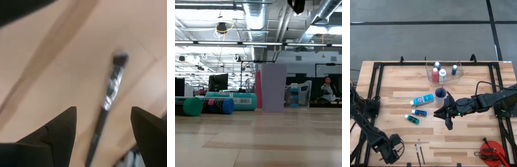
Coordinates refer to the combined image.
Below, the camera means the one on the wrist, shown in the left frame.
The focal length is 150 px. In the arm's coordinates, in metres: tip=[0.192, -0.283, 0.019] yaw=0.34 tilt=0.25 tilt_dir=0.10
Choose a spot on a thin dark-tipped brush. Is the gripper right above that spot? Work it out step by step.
Thin dark-tipped brush: at (109, 90)
Spot straight below the gripper: (96, 93)
Gap right in the picture ≈ 0.012 m
Gap up in the picture ≈ 0.002 m
Picture right, in the arm's axes = (cos(yaw), sin(yaw)) = (cos(0.34), sin(0.34)) = (0.943, 0.333)
Picture up, in the arm's axes = (-sin(yaw), cos(yaw)) = (-0.333, 0.943)
Move = gap right × picture right + gap up × picture up = 0.012 × (0.943, 0.333) + 0.002 × (-0.333, 0.943) = (0.011, 0.006) m
Target = tip + move = (0.192, -0.283) + (0.011, 0.006) = (0.203, -0.277) m
Distance to move = √(0.011² + 0.006²) = 0.013 m
Lined up (within 0.02 m)? 0.013 < 0.02, so yes
